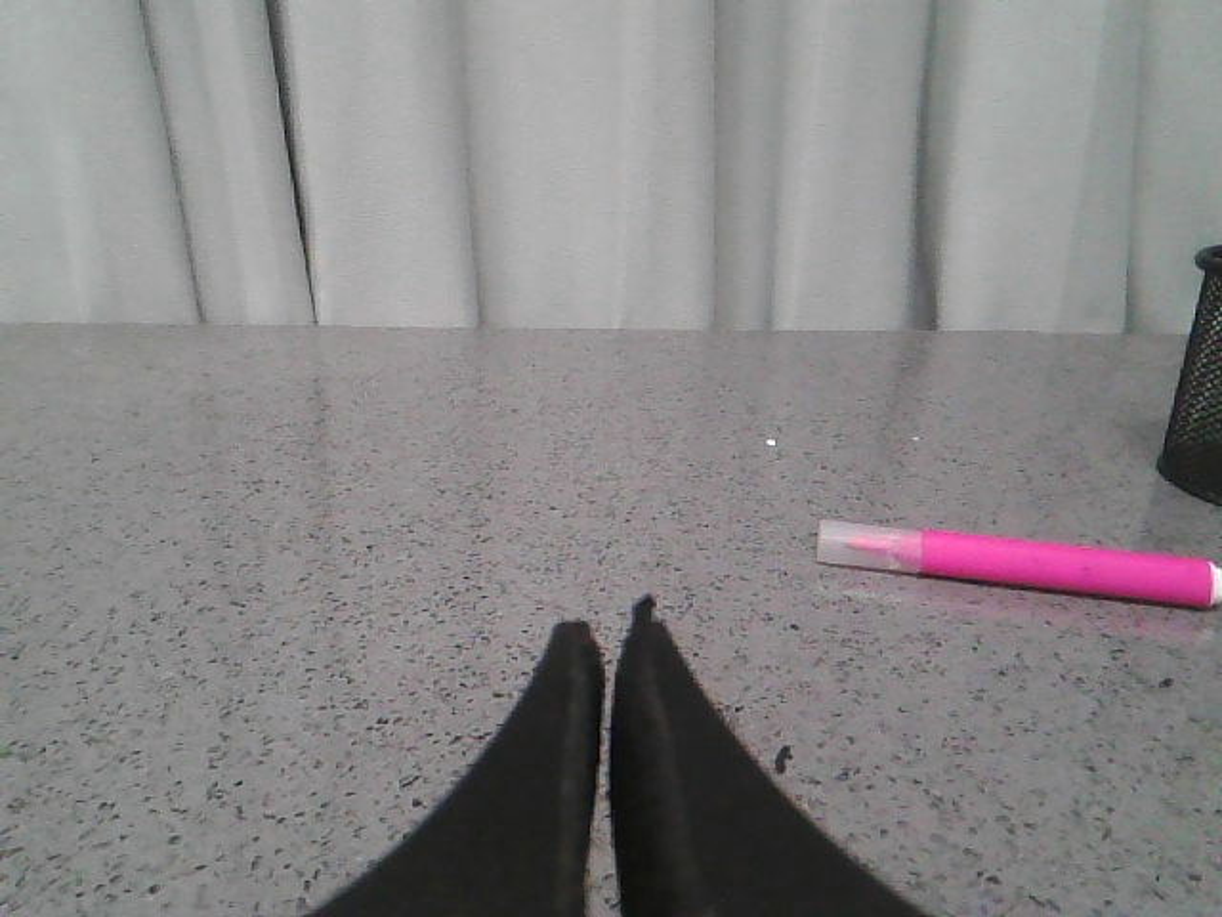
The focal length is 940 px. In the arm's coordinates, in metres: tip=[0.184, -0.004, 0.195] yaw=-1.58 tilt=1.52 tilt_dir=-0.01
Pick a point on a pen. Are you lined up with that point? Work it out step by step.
Pen: pixel (1016, 562)
Where the gripper would land if lowered vertically: below the picture
Gap right in the picture ≈ 0.138 m
Gap up in the picture ≈ 0.183 m
Picture right, in the arm's axes = (cos(yaw), sin(yaw)) = (cos(-1.58), sin(-1.58)) = (-0.009, -1.000)
Picture up, in the arm's axes = (-sin(yaw), cos(yaw)) = (1.000, -0.009)
Move = gap right · picture right + gap up · picture up = 0.138 · (-0.009, -1.000) + 0.183 · (1.000, -0.009) = (0.182, -0.140) m
Goal = tip + move = (0.184, -0.004) + (0.182, -0.140) = (0.366, -0.144) m
Distance to move = √(0.182² + (-0.140)²) = 0.230 m
Lined up (within 0.02 m)? 0.230 ≥ 0.02, so no
